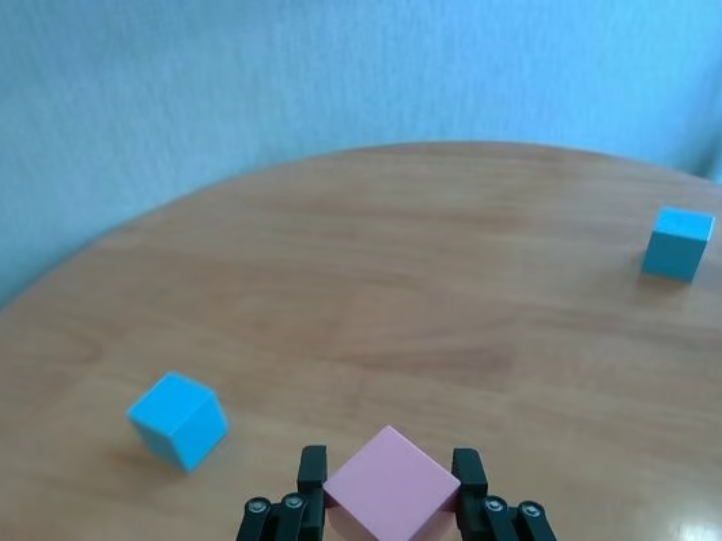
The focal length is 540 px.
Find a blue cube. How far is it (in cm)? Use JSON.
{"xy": [180, 420], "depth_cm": 24.4}
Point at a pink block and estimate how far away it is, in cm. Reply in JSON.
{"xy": [392, 495], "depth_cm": 16.0}
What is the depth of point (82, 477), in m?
0.263
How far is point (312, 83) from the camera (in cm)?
52.4
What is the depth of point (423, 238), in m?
0.389
